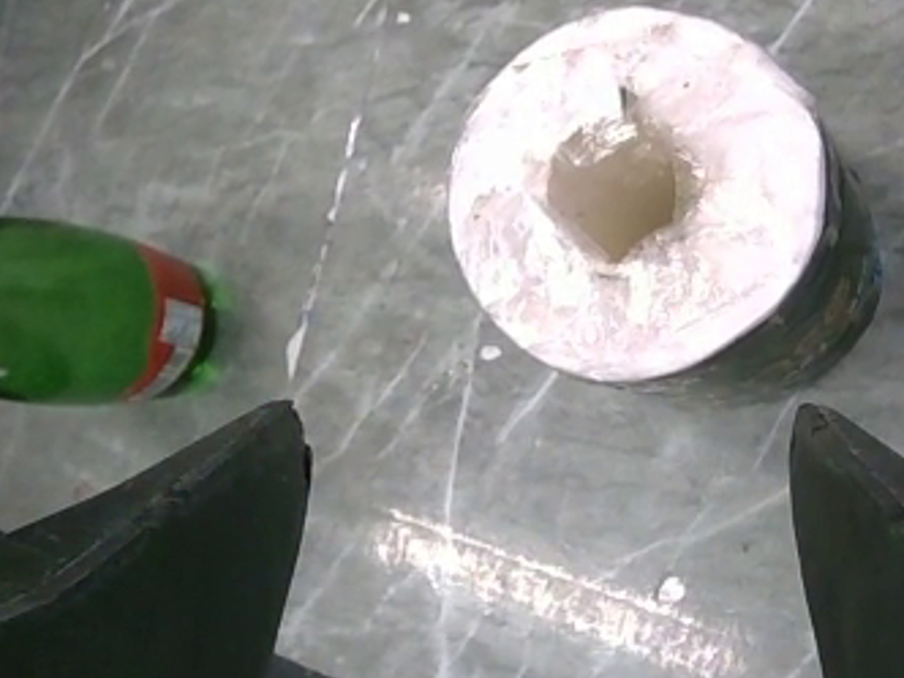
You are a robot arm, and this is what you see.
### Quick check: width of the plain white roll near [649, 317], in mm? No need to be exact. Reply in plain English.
Roughly 95 millimeters.

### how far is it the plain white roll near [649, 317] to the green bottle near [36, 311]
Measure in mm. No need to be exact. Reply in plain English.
Approximately 227 millimeters.

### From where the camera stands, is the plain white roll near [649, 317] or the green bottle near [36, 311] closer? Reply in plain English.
Looks like the plain white roll.

